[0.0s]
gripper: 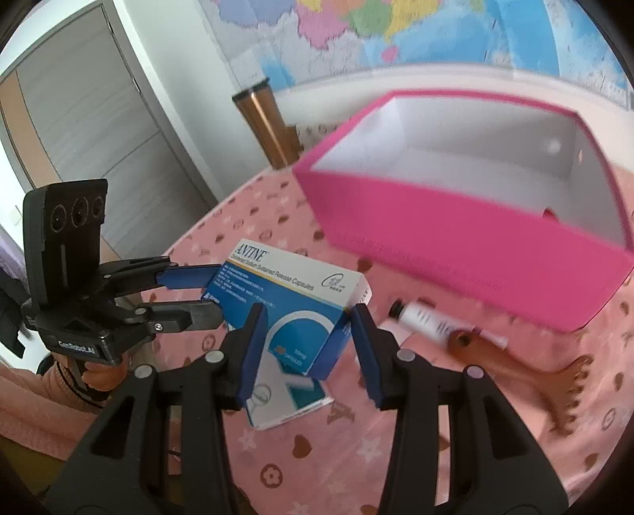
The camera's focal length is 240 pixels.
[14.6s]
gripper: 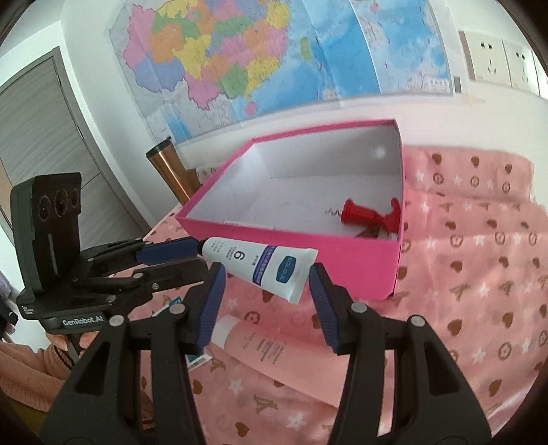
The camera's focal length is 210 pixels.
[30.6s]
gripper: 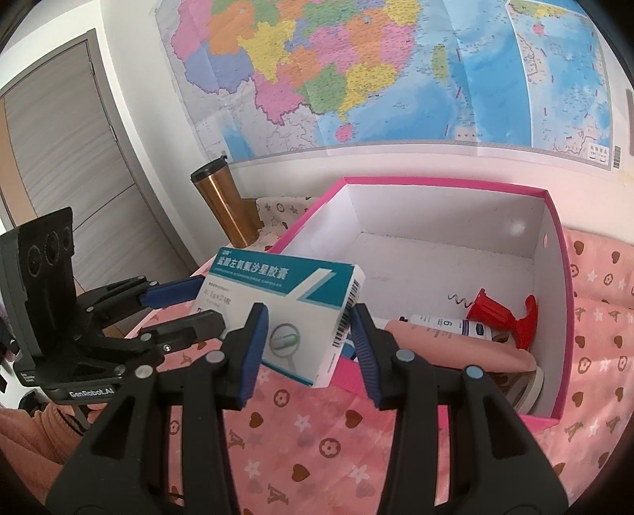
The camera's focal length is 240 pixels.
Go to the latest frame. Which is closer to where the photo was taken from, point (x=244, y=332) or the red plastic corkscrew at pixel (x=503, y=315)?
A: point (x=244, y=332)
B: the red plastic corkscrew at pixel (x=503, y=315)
A
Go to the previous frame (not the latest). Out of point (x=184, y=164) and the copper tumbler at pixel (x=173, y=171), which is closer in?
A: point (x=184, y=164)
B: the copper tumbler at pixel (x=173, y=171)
B
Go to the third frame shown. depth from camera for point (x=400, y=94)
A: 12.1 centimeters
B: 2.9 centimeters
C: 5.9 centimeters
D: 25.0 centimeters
D
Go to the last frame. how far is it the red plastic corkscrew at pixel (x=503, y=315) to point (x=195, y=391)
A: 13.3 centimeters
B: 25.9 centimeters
B
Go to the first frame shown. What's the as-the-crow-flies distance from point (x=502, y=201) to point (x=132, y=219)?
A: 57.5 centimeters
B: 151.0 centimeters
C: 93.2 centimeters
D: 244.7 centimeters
B
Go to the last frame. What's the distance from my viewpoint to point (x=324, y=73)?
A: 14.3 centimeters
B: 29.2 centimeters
B
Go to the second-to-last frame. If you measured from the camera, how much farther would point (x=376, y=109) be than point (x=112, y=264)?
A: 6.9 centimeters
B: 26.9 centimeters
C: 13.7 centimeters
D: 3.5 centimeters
C
